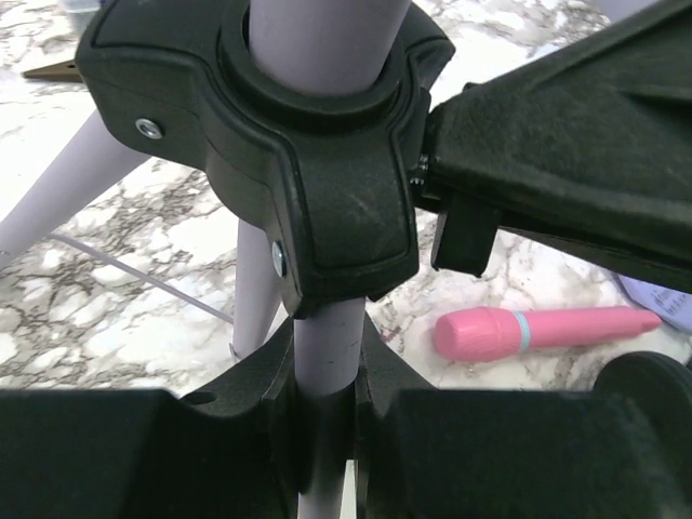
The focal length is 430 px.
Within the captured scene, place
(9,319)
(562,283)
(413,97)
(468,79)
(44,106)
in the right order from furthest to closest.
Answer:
(468,79) > (562,283) > (44,106) > (9,319) > (413,97)

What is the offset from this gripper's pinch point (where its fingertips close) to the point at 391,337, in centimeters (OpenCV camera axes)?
(4.2, 4.1, 20.1)

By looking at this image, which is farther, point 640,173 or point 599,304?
point 599,304

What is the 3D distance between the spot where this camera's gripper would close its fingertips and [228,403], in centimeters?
8.2

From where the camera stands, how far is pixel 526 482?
0.029 meters

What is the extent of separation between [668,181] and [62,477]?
90 millimetres

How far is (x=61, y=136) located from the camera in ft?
1.101

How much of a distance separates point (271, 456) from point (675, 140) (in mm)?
86

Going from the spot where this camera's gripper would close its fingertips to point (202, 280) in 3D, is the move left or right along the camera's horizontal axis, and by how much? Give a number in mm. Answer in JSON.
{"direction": "left", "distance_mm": 106}

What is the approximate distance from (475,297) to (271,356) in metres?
0.316

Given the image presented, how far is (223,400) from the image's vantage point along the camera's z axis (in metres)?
0.070

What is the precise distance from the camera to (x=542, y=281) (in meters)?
0.411

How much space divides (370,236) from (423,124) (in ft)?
0.093

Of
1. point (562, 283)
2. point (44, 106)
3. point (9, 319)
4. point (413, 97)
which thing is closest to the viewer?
point (413, 97)

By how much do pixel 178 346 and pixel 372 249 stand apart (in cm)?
28.4

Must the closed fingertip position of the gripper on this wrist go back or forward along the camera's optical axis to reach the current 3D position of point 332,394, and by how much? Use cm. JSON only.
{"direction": "back", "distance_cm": 6.5}

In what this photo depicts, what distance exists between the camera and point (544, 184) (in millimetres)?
71

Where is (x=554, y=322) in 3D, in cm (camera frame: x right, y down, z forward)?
(17.3, 4.9, 35.7)

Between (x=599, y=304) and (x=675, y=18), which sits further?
(x=599, y=304)

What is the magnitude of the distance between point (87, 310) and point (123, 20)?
0.290 m

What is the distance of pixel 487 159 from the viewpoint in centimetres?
7.2

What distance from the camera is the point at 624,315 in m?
0.388

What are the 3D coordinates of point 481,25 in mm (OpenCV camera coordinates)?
(166, -301, 527)

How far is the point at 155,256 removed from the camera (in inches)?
12.69

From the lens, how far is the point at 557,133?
0.237 ft

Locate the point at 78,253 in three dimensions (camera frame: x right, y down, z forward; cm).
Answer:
(-20.0, -0.8, 30.9)

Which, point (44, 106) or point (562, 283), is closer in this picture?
point (44, 106)
